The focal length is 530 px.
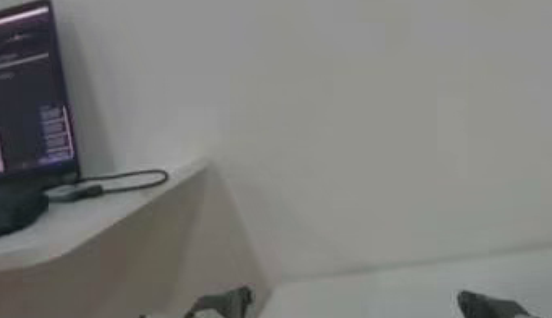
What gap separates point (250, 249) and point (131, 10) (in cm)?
37.7

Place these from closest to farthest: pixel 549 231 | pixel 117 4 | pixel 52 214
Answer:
pixel 52 214, pixel 549 231, pixel 117 4

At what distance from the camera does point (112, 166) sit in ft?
2.72

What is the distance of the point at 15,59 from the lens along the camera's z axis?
0.81 m

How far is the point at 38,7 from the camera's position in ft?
2.60

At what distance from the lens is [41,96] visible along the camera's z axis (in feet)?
2.64

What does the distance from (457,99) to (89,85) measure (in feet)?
1.72

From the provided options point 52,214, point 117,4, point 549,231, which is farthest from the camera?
point 117,4

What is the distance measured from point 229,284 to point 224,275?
0.055 ft

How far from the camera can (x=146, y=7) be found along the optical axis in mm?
767

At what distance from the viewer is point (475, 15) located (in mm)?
648

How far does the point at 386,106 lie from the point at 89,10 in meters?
0.44

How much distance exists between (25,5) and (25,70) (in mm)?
90

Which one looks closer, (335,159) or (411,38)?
(411,38)

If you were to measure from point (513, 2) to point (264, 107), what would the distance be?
35.2cm

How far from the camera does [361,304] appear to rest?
653 mm

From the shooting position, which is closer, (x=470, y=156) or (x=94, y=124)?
(x=470, y=156)

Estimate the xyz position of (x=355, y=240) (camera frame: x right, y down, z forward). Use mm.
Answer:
(114, 116, 746)

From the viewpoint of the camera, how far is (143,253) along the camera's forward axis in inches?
33.27

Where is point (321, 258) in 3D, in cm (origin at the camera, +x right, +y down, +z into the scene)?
(6.7, 14.4, 76.5)

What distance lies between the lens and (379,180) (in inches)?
28.36

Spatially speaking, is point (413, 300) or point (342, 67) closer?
point (413, 300)

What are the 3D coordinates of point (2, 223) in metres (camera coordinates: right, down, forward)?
(-0.261, 0.062, 0.542)
